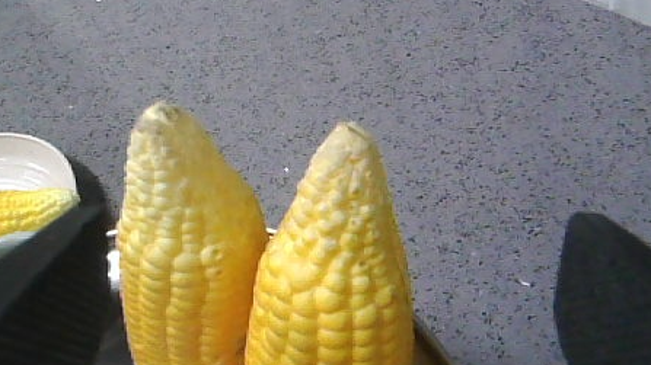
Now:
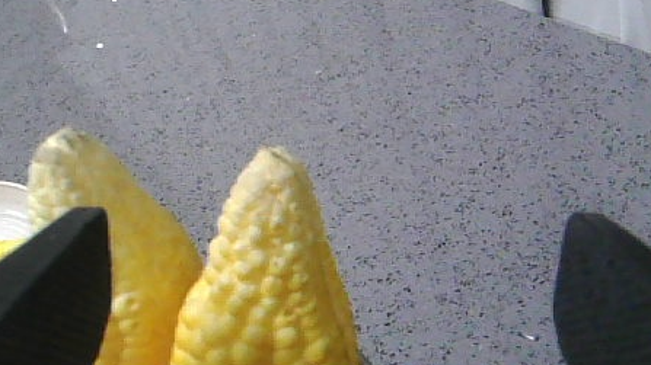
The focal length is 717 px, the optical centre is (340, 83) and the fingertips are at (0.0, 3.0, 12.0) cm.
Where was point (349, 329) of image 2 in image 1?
[407, 277]
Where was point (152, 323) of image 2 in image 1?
[232, 271]
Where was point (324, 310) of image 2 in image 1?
[390, 261]
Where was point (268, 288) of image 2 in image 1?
[346, 243]
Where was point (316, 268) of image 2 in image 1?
[384, 226]
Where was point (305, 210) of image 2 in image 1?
[376, 176]
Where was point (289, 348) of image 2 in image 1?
[362, 293]
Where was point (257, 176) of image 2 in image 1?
[337, 148]
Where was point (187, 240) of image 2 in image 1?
[255, 199]
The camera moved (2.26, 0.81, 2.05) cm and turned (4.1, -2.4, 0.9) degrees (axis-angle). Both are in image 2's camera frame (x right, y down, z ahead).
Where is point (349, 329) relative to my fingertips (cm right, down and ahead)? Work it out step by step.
Same point in image 1: (407, 277)
Lens distortion: small
Without the rotation = (407, 277) rotated by (-4.1, 2.4, -0.9) degrees = (443, 333)
Parallax in x = 443 - 349 = 94 px
Pixels from centre = 443 - 340 = 103 px
Depth = (focal length × move right - pixels from centre × move ahead) / parallax = (717 × 2.26 - 103 × 2.05) / 94 = (1620.42 - 211.15) / 94 = 1409.27 / 94 = 15.0 cm
Right of the camera = (x - centre x) × depth / focal length = (349 - 340) × 15.0 / 717 = 0.2 cm
Down from the camera = (y - centre y) × depth / focal length = (329 - 83) × 15.0 / 717 = 5.1 cm
Offset = (right, down, depth) - fingertips = (0.2, 5.1, 15.0) - (0.0, 3.0, 12.0) = (0.2, 2.1, 3.0) cm
If I closed now, would that point be between the fingertips? no
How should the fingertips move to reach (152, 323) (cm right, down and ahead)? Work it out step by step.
Same point in image 1: (232, 271)
Lens distortion: small
Without the rotation = (232, 271) rotated by (-4.1, 2.4, -0.9) degrees = (264, 327)
Parallax in x = 264 - 152 = 112 px
Pixels from centre = 264 - 340 = -76 px
Depth = (focal length × move right - pixels from centre × move ahead) / parallax = (717 × 2.26 - (-76) × 2.05) / 112 = (1620.42 - (-155.8)) / 112 = 1776.22 / 112 = 15.9 cm
Right of the camera = (x - centre x) × depth / focal length = (152 - 340) × 15.9 / 717 = -4.2 cm
Down from the camera = (y - centre y) × depth / focal length = (323 - 83) × 15.9 / 717 = 5.3 cm
Offset = (right, down, depth) - fingertips = (-4.2, 5.3, 15.9) - (0.0, 3.0, 12.0) = (-4.2, 2.3, 3.9) cm
If I closed now, would that point be between the fingertips? no
